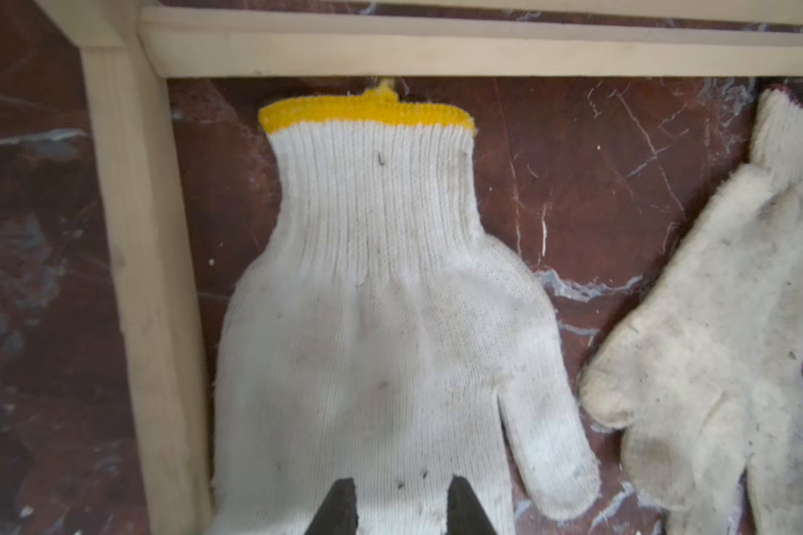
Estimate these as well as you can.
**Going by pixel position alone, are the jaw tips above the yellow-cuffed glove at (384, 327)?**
no

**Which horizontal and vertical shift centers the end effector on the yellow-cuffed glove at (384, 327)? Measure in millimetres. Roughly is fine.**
left 5, up 27

